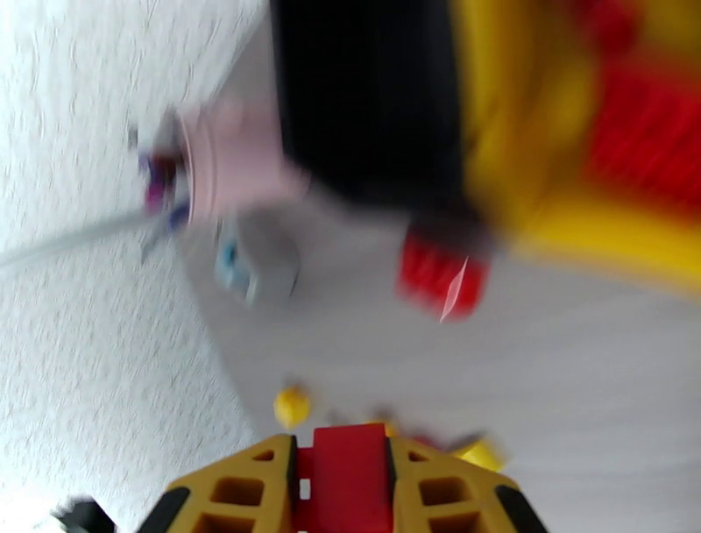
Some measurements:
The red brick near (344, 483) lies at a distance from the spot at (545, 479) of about 9.2 in.
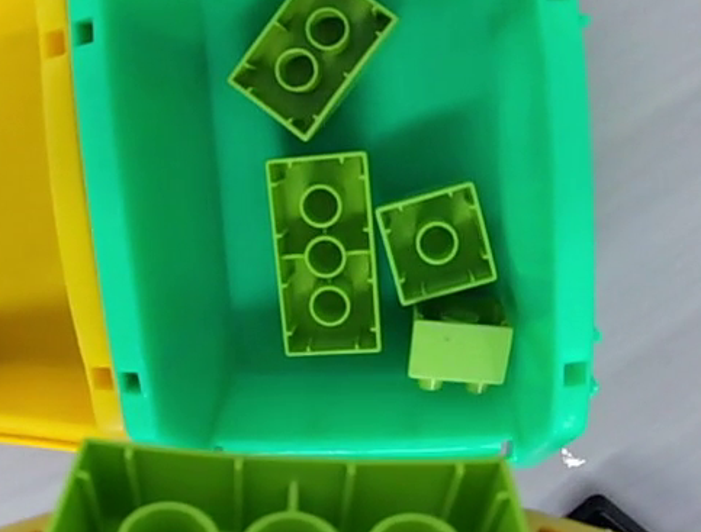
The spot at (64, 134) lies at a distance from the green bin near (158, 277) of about 1.8 in.
